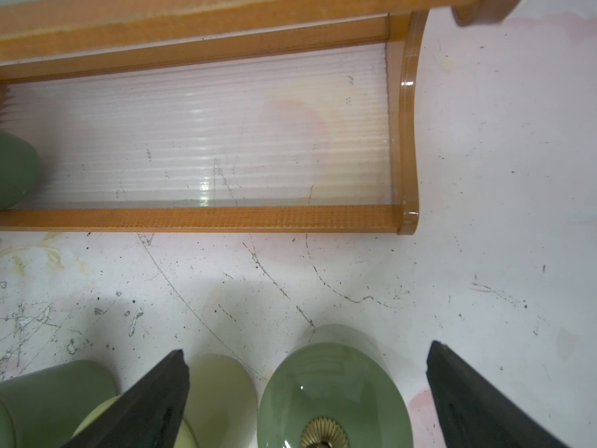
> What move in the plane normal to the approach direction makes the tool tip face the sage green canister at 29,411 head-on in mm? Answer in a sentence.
To face the sage green canister at 29,411 head-on, the hand should translate 179 mm to the left and 88 mm down.
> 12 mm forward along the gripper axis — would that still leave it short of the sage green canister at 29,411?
yes
